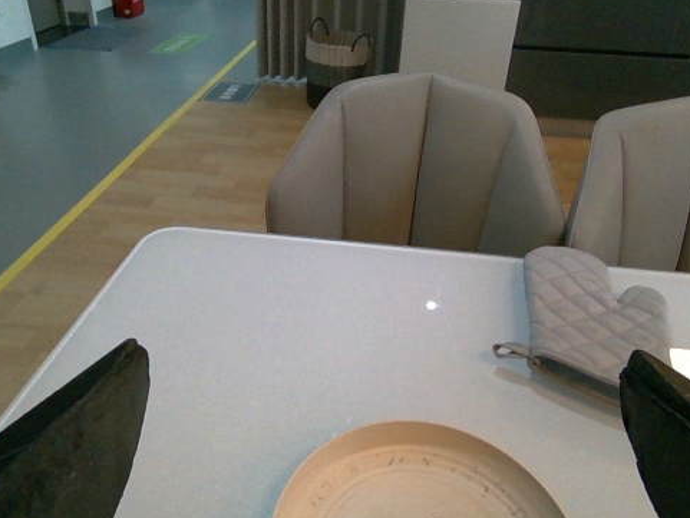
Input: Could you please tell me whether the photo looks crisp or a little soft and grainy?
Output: The photo looks a little soft and grainy.
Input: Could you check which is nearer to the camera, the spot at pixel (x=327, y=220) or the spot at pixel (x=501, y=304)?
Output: spot at pixel (x=501, y=304)
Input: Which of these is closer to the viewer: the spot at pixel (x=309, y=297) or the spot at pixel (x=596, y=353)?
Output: spot at pixel (x=596, y=353)
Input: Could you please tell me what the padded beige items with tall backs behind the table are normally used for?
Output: Sitting on
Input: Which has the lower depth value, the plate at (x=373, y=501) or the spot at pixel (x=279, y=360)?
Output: plate at (x=373, y=501)
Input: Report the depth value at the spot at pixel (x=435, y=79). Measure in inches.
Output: 34.7
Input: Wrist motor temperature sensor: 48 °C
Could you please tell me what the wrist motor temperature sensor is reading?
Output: 48 °C
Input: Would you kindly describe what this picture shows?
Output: A robot's dark gripper fingers frame a white table holding a round peach-coloured dish and a quilted oven mitt, with beige chairs behind it and a wood-look and grey floor beyond.
